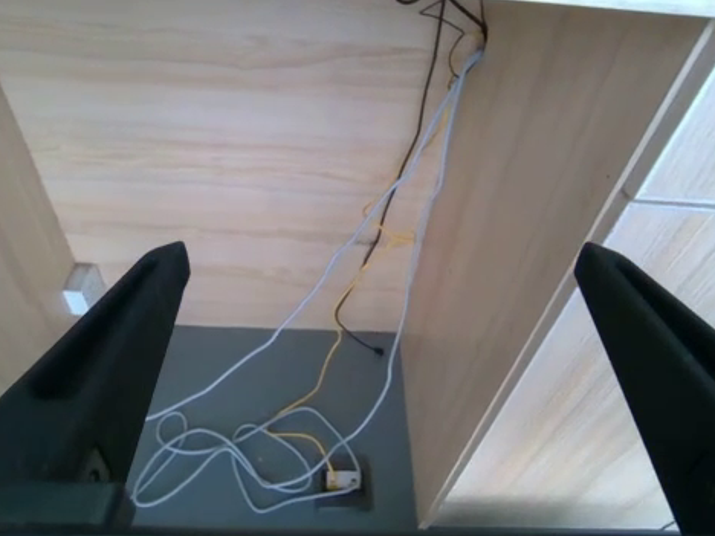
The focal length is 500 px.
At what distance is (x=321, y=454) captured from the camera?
1043 millimetres

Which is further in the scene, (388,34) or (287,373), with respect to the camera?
(287,373)

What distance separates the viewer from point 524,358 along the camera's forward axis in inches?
21.98

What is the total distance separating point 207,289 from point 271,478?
438mm

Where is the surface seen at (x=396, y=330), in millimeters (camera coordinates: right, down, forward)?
(96, 158, 1245)

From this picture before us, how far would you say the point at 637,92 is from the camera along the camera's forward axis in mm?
393

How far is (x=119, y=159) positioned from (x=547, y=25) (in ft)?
2.399

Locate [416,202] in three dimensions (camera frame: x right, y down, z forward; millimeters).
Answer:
(113, -124, 974)

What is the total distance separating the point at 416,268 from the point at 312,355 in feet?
1.059

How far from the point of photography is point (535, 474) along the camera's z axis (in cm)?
76.0

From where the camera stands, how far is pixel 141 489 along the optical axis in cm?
99.6

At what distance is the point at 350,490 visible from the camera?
1002 mm

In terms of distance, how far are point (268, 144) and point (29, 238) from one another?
0.465m

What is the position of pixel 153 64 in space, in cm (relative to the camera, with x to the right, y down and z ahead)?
(-32.0, -31.8, 78.8)

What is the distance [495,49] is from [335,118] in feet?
0.933

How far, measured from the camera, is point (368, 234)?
103.4 cm

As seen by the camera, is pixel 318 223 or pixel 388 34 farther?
pixel 318 223

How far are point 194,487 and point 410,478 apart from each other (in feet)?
1.432

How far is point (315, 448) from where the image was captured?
104.9cm

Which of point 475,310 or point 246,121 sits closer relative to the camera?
point 475,310

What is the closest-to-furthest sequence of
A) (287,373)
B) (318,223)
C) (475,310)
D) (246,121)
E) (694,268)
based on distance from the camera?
(694,268), (475,310), (246,121), (318,223), (287,373)

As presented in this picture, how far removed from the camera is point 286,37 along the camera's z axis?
0.766 m

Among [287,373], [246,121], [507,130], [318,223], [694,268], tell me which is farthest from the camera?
[287,373]
